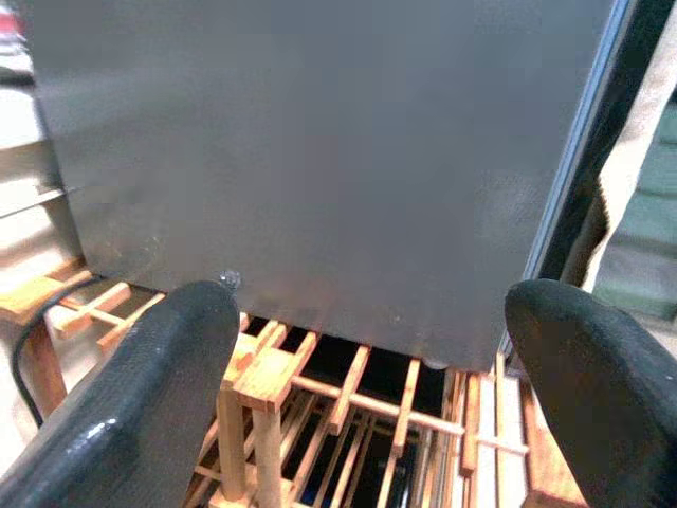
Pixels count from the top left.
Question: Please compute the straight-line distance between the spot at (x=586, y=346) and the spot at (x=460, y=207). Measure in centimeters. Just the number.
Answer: 22.6

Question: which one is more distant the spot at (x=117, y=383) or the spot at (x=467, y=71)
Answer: spot at (x=467, y=71)

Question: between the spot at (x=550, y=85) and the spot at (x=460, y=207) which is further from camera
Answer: spot at (x=460, y=207)

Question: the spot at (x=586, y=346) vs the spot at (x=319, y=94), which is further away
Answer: spot at (x=319, y=94)

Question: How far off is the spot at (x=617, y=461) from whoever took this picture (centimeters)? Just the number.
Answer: 6.5

